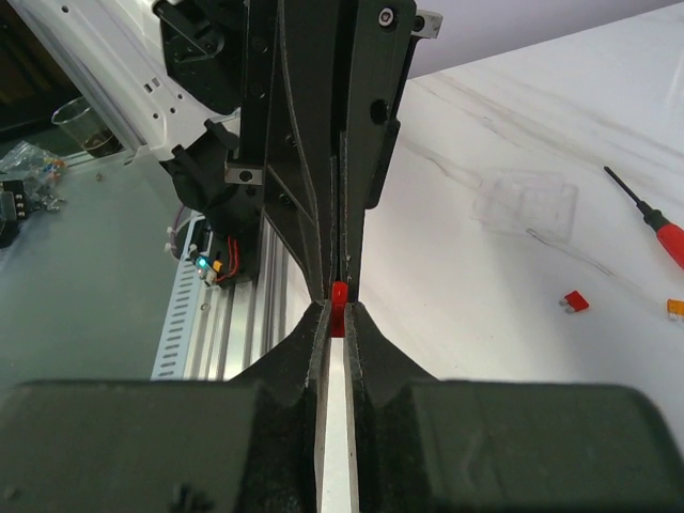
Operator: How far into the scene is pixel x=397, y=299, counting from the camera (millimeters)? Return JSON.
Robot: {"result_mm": 438}
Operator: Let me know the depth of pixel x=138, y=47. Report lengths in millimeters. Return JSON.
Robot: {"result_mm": 402}
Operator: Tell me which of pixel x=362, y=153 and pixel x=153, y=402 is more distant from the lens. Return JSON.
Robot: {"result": "pixel x=362, y=153"}
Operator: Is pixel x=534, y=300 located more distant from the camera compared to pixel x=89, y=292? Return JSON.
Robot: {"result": false}
